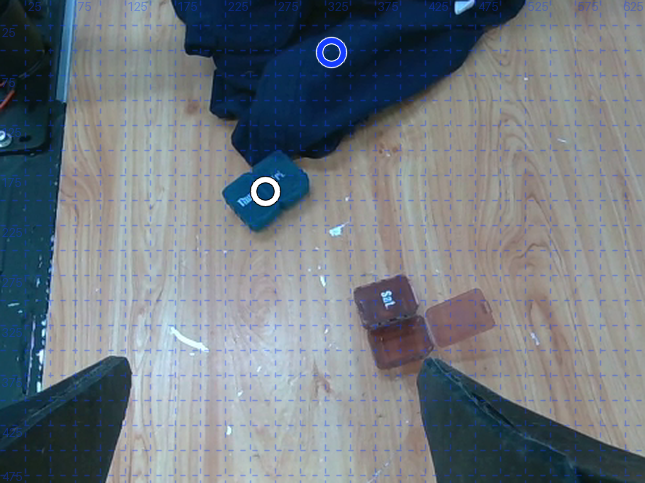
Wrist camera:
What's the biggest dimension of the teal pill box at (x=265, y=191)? About 2.3 inches
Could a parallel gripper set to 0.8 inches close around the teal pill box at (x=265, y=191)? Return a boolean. False
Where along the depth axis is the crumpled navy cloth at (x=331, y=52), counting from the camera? About 14.4 inches
